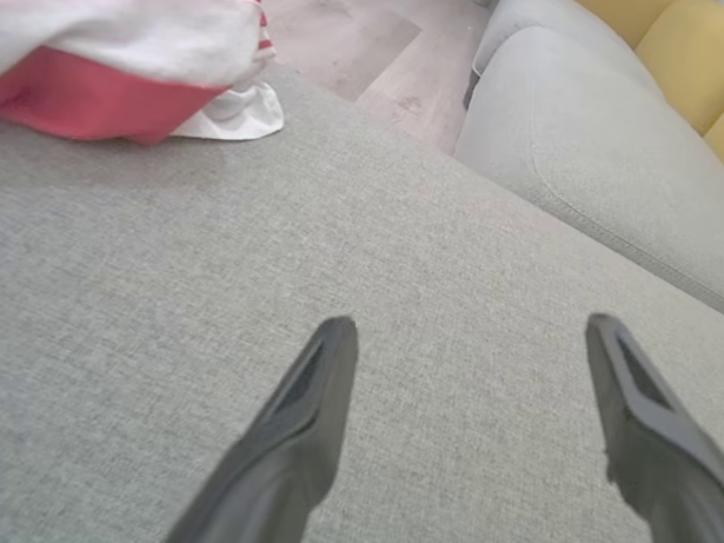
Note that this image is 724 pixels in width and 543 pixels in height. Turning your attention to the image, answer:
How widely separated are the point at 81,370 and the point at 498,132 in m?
0.742

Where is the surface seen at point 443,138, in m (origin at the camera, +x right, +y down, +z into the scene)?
(0.214, -0.349, 1.501)

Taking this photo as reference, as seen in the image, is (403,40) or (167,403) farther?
(403,40)

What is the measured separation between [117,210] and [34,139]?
4.7 centimetres

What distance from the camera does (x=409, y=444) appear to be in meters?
0.200

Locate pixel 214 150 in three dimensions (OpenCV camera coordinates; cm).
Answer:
(-6.8, -5.7, 28.9)

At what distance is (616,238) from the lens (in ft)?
1.939

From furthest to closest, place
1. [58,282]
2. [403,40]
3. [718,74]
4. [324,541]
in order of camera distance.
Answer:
[403,40]
[718,74]
[58,282]
[324,541]

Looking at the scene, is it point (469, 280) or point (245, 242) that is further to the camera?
point (469, 280)

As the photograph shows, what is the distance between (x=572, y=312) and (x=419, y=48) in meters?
1.907

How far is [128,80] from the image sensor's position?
0.236 meters

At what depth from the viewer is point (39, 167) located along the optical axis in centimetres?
23.5

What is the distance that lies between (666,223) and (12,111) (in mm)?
620

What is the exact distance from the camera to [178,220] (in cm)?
24.1

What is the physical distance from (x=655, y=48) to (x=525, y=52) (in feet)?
4.658

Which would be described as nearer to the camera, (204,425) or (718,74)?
(204,425)

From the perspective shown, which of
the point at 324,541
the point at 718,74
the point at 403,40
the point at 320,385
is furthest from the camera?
the point at 403,40

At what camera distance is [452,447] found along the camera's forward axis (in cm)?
20.6

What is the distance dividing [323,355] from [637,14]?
2.910 metres

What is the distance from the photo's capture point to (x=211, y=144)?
0.953 ft

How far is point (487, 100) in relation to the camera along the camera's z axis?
3.568 feet

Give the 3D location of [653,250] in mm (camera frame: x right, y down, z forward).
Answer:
(324, -25, 596)

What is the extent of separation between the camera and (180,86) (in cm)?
24.6
